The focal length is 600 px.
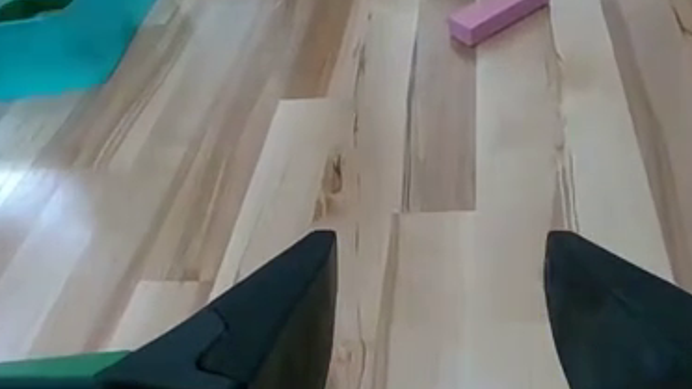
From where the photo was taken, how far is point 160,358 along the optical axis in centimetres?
6.5

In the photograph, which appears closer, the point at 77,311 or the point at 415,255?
the point at 415,255

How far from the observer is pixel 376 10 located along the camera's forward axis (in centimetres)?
46.4

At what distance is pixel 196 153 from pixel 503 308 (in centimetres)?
22.0

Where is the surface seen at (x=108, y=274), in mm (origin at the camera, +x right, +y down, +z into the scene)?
(-127, 43, 339)

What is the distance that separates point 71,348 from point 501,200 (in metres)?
0.227

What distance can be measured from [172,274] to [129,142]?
0.129 m

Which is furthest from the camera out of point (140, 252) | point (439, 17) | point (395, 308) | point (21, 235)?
point (439, 17)

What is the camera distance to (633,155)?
31.0 centimetres

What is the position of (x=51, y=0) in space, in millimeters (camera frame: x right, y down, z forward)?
(-278, -184, 580)

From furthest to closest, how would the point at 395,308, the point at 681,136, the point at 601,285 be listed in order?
the point at 681,136, the point at 395,308, the point at 601,285

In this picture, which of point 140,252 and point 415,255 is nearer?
point 415,255

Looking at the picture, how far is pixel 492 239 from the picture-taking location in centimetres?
29.5

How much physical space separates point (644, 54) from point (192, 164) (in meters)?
0.292

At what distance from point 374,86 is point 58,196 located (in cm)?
21.2

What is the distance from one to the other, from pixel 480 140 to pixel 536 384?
147 millimetres

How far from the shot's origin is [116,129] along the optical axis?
430 millimetres

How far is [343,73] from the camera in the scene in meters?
0.417

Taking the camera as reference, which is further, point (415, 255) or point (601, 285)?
point (415, 255)

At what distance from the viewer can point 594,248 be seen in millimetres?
95

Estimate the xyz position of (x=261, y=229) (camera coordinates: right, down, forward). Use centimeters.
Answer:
(-4.5, 1.9, 33.4)

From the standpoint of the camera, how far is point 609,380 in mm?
81

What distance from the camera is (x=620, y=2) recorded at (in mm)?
403
